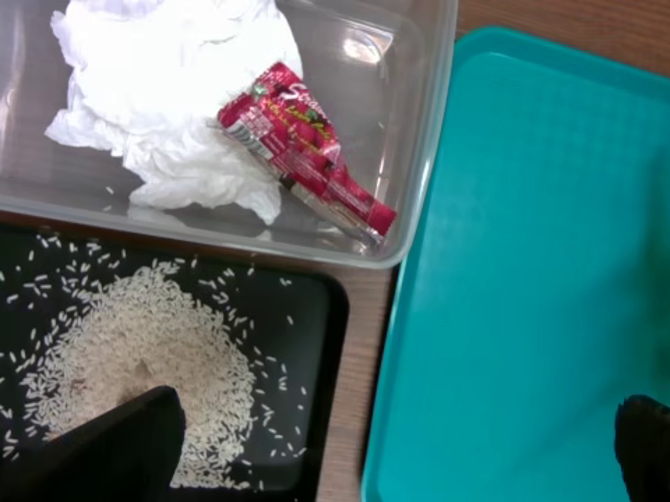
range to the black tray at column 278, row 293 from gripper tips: 25.8 centimeters
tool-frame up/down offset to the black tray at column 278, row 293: 10.3 centimeters down
